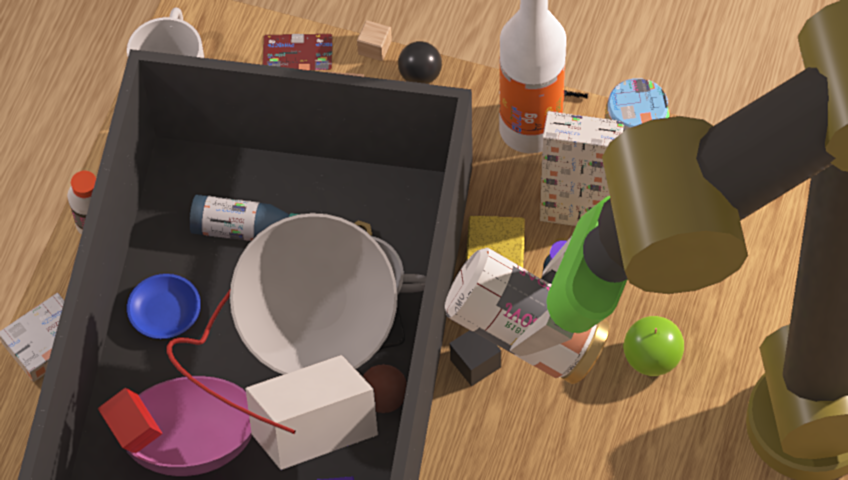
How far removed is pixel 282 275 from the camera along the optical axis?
2.727 m

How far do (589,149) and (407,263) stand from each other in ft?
0.899

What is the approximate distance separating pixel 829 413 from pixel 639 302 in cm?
32.0

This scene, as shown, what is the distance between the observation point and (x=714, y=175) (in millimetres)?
2121

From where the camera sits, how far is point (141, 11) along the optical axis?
3.945 m

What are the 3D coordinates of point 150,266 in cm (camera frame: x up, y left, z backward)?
(-3.1, 32.2, -287.7)

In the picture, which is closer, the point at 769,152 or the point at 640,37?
the point at 769,152

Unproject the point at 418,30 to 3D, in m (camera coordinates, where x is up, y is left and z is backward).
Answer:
(0.335, 0.009, -3.914)

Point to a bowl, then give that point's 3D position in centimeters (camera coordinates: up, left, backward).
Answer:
(194, 426), at (-21.1, 26.0, -276.6)

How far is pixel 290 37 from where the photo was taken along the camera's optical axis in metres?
3.039

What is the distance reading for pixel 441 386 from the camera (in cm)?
279.3

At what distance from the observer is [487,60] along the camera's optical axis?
3882 mm

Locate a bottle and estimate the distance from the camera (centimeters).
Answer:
(232, 217), 285.8 centimeters

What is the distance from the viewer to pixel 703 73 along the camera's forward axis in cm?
386.0

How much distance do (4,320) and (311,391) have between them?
1.177m

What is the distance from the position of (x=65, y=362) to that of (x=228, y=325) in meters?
0.248

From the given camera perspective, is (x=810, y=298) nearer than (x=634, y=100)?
Yes

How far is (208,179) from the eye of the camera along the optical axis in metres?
2.936

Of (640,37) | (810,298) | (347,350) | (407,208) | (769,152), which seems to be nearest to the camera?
(769,152)
